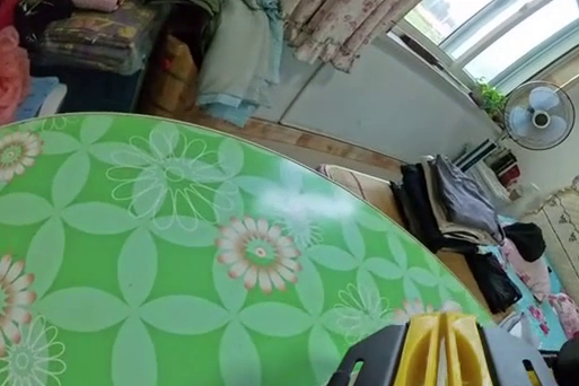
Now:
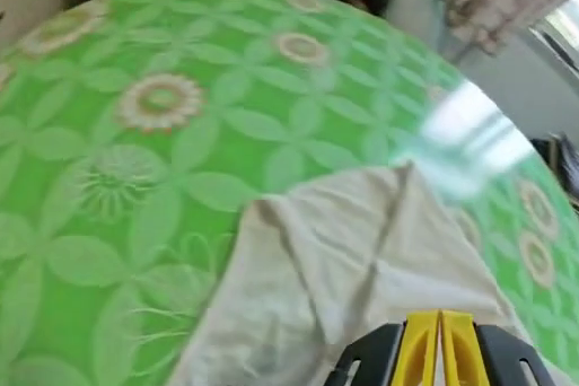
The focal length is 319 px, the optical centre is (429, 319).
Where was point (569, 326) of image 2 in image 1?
out of view
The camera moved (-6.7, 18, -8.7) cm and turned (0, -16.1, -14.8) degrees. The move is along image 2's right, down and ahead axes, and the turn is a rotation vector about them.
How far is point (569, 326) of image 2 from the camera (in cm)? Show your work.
In image 1: out of view, so can't triangulate
Depth ≈ 37.3 cm
